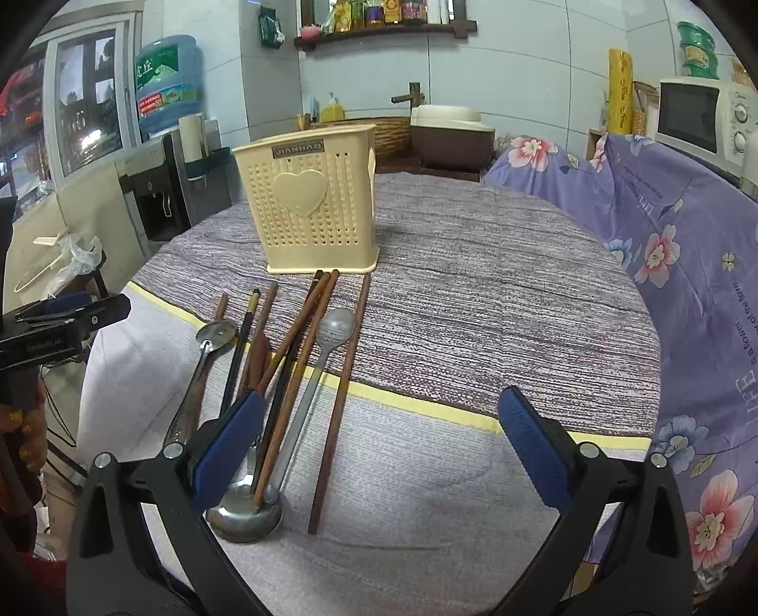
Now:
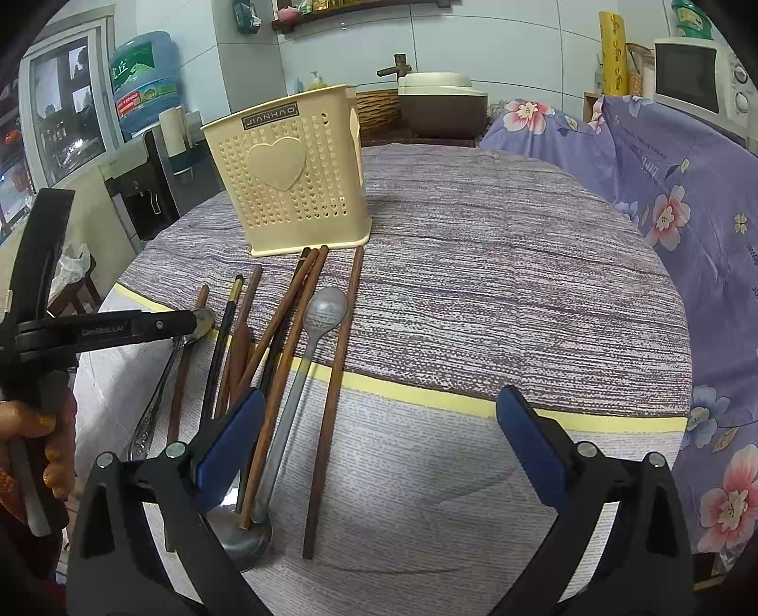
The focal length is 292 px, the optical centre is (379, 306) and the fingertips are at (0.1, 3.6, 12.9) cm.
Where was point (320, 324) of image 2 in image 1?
[331, 339]
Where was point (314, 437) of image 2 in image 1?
[322, 433]
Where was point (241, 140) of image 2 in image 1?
[269, 167]
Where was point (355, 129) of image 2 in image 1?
[371, 167]
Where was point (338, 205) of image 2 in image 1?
[350, 235]
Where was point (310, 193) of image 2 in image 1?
[327, 221]
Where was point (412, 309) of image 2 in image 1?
[410, 332]
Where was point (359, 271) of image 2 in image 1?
[366, 296]
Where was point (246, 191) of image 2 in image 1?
[269, 213]
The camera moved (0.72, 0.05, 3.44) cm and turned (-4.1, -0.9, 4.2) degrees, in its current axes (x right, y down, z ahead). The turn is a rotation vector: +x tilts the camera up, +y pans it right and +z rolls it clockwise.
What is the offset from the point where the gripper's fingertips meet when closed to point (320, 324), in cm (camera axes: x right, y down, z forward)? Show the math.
Match in image 1: (331, 339)
Lens distortion: small
With the camera's turn undone = (331, 339) rotated by (4.1, 0.9, -4.2) degrees = (338, 321)
Parallax in x = 338 - 320 = 18 px
Pixels from centre = 338 - 379 = -41 px
Depth = (focal length · move right - pixels from centre · move ahead) / parallax = (292 · 0.72 - (-41) · 3.44) / 18 = (210.24 - (-141.04)) / 18 = 351.28 / 18 = 19.5 cm
Right of the camera = (x - centre x) · depth / focal length = (320 - 379) · 19.5 / 292 = -3.9 cm
Down from the camera = (y - centre y) · depth / focal length = (324 - 306) · 19.5 / 292 = 1.2 cm
From the fingertips = (right, down, depth) - fingertips = (-3.9, 1.2, 19.5) - (0.1, 3.6, 12.9) = (-4.0, -2.4, 6.6) cm
Is that point where the fingertips would close? no
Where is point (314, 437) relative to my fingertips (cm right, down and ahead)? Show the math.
Match in image 1: (322, 433)
Lens distortion: small
With the camera's turn undone = (322, 433) rotated by (4.1, 0.9, -4.2) degrees = (337, 412)
Parallax in y = 412 - 437 = -25 px
Pixels from centre = 412 - 306 = 106 px
Depth = (focal length · move down - pixels from centre · move ahead) / parallax = (292 · 0.05 - 106 · 3.44) / (-25) = (14.6 - 364.64) / (-25) = -350.04 / (-25) = 14.0 cm
Right of the camera ≈ -3.5 cm
Down from the camera ≈ 6.9 cm
From the fingertips = (right, down, depth) - fingertips = (-3.5, 6.9, 14.0) - (0.1, 3.6, 12.9) = (-3.6, 3.3, 1.1) cm
Is that point where the fingertips would close? no
